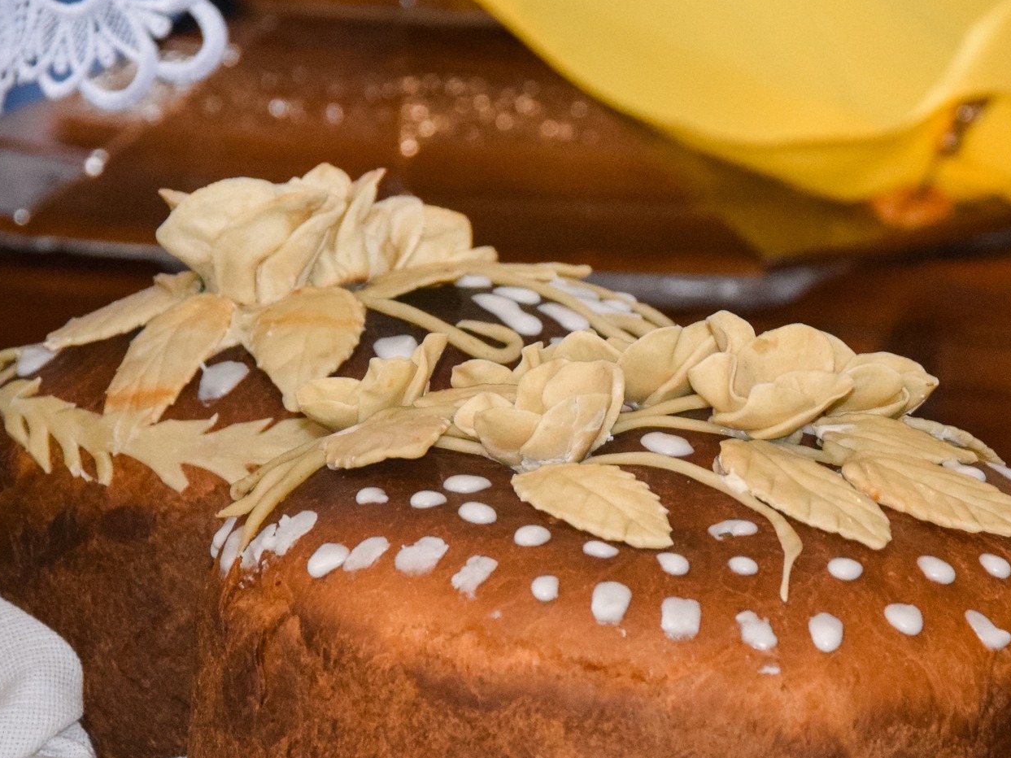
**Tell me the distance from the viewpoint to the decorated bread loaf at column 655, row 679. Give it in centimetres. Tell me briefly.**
92.2 cm from the camera.

